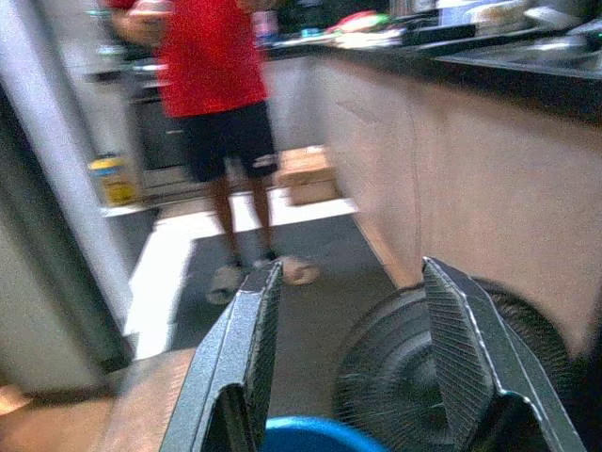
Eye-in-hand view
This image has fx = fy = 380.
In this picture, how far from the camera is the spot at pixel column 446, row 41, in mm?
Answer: 949 mm
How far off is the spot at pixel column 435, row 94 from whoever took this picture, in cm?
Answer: 93.1 cm
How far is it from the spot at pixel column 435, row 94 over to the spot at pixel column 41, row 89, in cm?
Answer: 99.9 cm
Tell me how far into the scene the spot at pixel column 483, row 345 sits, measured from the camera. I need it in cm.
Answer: 7.2 cm
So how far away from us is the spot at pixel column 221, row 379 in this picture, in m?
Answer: 0.069 m
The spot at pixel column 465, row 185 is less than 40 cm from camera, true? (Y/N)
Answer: N
